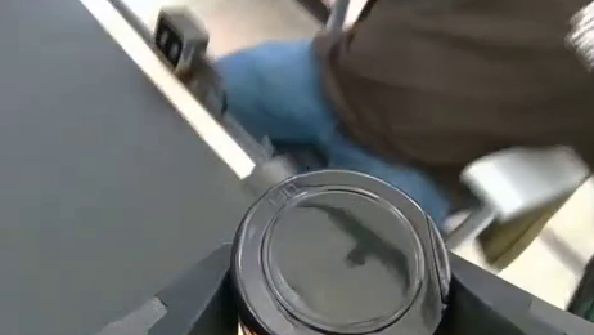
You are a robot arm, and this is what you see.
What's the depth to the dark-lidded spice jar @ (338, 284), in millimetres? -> 80
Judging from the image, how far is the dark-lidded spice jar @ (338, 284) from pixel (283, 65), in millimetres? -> 756
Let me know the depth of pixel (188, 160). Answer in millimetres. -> 356
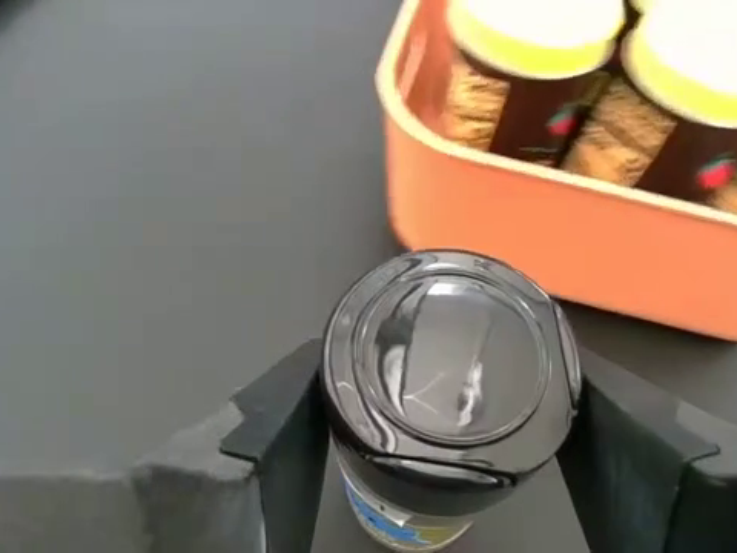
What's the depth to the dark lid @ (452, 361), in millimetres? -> 82
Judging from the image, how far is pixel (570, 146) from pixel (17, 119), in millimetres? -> 262
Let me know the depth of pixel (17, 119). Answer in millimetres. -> 255
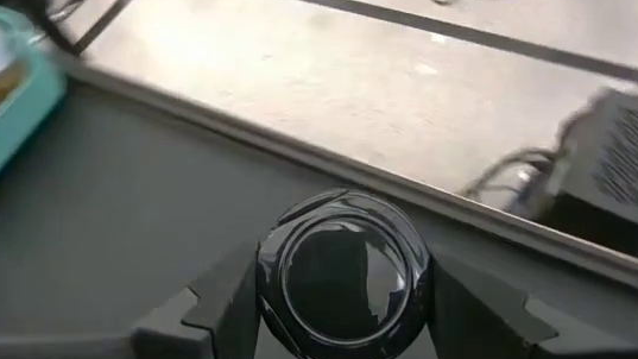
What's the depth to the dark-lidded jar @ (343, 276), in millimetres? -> 89
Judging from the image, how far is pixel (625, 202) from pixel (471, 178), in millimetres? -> 647
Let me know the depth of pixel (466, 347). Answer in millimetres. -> 76
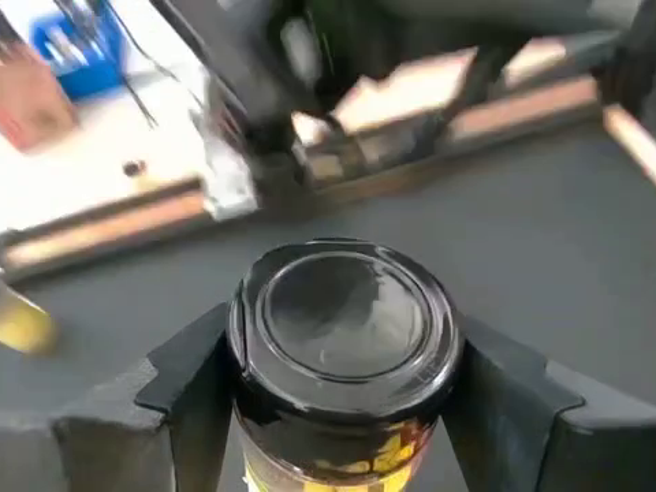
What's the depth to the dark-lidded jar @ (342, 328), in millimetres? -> 86
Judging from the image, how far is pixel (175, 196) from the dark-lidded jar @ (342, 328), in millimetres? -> 431
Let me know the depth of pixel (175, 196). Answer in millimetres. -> 475
